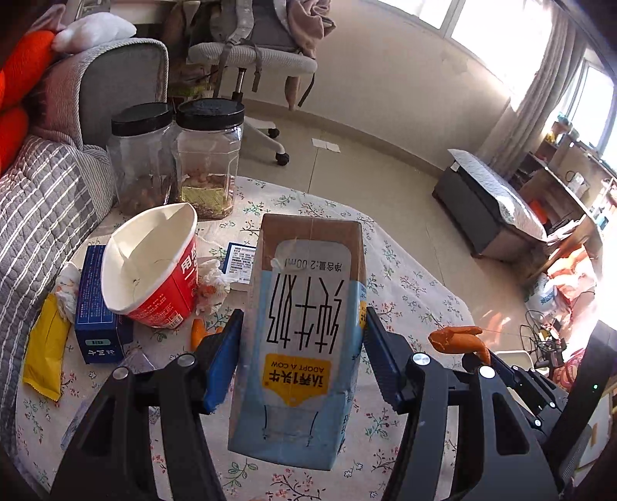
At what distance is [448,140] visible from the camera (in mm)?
1383

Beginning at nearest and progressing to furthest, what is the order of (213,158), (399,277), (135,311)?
(135,311), (213,158), (399,277)

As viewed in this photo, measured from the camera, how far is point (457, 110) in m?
1.193

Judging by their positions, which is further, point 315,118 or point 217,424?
point 315,118

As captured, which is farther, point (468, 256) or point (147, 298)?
point (468, 256)

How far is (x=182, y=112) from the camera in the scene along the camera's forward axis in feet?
0.716

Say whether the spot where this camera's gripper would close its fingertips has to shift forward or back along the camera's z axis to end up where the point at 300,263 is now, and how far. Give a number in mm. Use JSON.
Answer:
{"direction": "back", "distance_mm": 30}

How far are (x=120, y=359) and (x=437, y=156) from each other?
6.561 feet

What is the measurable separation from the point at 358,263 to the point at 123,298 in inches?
8.35

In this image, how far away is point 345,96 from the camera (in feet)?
4.342

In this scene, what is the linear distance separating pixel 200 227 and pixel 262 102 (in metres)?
1.498

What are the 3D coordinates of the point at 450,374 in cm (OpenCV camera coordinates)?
(5.5, 4.4, 6.8)

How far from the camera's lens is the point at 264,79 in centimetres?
128.6

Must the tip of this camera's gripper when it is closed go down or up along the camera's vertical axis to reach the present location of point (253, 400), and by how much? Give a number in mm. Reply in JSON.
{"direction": "down", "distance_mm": 26}

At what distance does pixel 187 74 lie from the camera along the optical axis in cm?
79.2

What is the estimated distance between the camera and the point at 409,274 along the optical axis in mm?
403

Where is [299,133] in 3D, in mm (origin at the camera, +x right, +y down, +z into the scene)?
(-31, -762, 1346)

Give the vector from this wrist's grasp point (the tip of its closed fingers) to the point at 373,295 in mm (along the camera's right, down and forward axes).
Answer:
(98, 21, 191)

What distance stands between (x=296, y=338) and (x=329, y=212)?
0.346 meters

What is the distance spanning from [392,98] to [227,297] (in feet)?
5.406

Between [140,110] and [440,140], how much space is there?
6.017 feet

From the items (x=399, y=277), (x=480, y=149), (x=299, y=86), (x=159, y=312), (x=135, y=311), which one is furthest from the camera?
(x=480, y=149)

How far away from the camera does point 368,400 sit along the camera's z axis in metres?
0.222

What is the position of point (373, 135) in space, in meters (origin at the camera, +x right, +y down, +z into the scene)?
(0.495, -0.863, 1.501)

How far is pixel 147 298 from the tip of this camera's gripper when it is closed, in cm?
12.4

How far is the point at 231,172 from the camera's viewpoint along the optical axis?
0.311m

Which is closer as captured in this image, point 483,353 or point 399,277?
point 483,353
